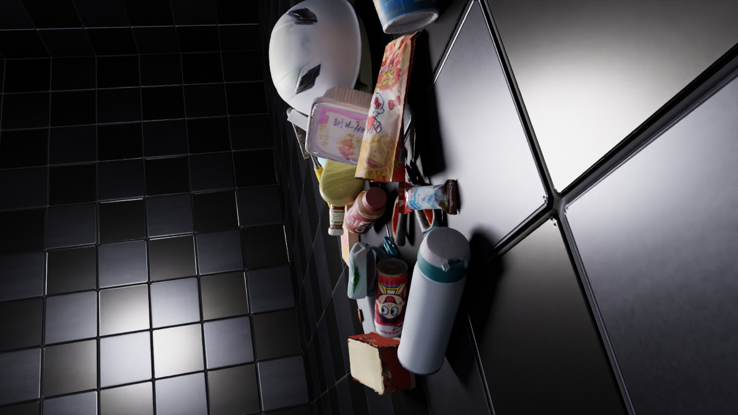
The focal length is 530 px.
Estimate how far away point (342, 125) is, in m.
0.901
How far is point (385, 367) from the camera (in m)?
0.924
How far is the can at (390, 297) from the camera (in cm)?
89.8
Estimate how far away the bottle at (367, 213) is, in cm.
99.0
